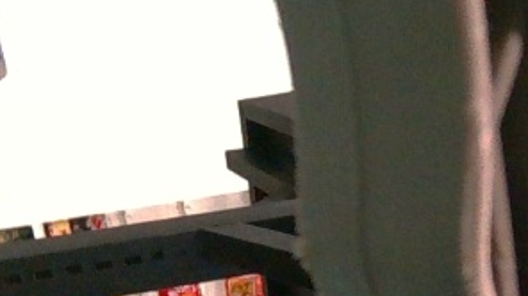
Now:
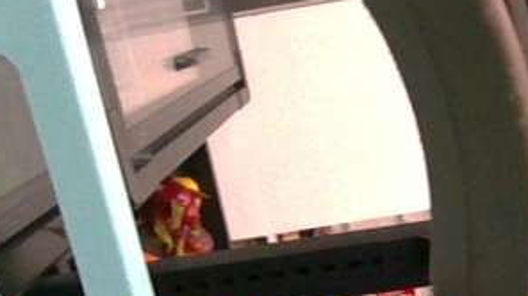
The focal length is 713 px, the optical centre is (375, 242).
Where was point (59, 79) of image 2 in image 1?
out of view
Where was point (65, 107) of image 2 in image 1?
out of view
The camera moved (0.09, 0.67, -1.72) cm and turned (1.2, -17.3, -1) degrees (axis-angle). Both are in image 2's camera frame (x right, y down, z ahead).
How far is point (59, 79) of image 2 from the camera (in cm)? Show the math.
In image 1: out of view, so can't triangulate
Depth ~ 22.4 cm
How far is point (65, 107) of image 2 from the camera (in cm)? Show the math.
In image 1: out of view, so can't triangulate
Depth ~ 22.8 cm
